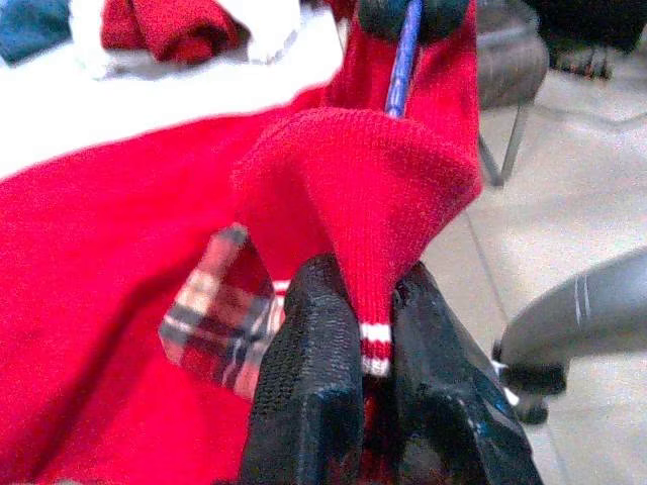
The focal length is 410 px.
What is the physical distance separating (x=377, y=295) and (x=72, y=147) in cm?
43.3

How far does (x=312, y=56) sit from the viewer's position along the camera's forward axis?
0.419 m

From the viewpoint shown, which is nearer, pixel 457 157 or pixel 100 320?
pixel 457 157

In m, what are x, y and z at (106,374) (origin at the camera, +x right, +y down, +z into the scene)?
(-0.118, 0.068, 0.219)

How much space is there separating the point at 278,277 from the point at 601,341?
0.448 m

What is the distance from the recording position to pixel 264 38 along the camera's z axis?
0.413 m

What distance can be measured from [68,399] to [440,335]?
207mm

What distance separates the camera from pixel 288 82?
40.0 centimetres

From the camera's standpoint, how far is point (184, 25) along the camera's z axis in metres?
0.414

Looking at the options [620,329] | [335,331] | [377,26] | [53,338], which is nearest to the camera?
[335,331]

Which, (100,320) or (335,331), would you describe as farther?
(100,320)

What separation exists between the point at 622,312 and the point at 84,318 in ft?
1.509

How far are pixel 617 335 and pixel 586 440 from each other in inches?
21.59

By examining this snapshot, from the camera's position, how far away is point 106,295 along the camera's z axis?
8.57 inches

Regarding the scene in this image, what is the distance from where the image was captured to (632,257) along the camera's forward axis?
40.3cm

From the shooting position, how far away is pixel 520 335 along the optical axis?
0.538 m

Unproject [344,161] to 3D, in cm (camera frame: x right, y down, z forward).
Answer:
(0.3, -1.5, 7.2)

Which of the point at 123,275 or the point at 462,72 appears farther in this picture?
the point at 123,275

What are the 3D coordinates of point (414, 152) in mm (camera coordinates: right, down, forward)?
(16, -17, 70)

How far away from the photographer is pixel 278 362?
6.1cm

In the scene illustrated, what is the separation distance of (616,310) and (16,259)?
498 millimetres

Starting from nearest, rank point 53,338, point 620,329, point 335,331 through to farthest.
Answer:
point 335,331
point 53,338
point 620,329

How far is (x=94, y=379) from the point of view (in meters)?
0.212
